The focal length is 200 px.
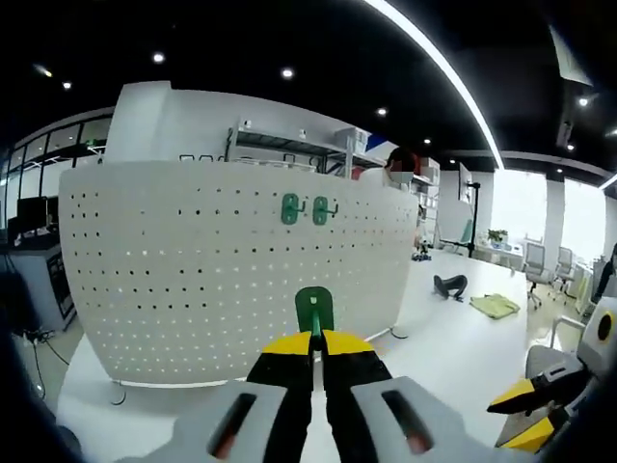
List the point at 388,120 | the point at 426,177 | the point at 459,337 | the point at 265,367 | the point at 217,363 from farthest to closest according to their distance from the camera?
the point at 426,177 > the point at 388,120 > the point at 459,337 > the point at 217,363 > the point at 265,367

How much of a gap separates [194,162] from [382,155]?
4180 millimetres

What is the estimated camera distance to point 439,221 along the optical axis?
4.76 meters

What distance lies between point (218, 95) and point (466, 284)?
10.395 feet

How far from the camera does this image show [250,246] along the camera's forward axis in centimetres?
26.9

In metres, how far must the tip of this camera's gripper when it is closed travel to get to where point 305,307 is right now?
0.009

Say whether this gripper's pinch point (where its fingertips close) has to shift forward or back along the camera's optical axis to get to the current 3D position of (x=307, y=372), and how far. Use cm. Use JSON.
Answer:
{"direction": "back", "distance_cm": 6.0}

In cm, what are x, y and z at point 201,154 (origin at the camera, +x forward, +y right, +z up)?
(213.7, -139.4, 101.8)

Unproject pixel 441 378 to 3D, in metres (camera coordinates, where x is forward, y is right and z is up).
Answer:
(0.292, 0.275, -0.306)

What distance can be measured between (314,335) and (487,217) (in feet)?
18.94

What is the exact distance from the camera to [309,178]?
0.30 meters

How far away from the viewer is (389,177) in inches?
58.98

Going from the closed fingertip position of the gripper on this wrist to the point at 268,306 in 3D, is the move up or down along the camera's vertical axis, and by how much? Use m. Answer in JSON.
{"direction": "down", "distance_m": 0.059}

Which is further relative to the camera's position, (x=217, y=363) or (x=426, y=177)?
(x=426, y=177)

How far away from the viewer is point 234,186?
0.24m

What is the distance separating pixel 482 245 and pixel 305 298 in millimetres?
3467

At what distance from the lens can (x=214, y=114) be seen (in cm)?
208.4

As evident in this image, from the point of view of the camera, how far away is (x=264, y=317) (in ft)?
0.98

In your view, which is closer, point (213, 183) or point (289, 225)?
point (213, 183)

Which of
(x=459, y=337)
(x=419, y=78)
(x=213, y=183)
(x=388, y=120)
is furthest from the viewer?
(x=388, y=120)

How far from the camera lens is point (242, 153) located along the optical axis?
2418 millimetres

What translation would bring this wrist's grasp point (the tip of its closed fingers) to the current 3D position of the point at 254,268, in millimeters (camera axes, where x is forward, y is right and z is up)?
(154, -81, 4)

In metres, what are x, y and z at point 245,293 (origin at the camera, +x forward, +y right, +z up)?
(0.277, -0.099, -0.084)

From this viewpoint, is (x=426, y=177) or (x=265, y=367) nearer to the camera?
(x=265, y=367)

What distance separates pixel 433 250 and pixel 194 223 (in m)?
1.98

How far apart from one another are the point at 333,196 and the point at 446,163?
19.526 ft

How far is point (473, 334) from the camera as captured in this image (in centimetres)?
42.6
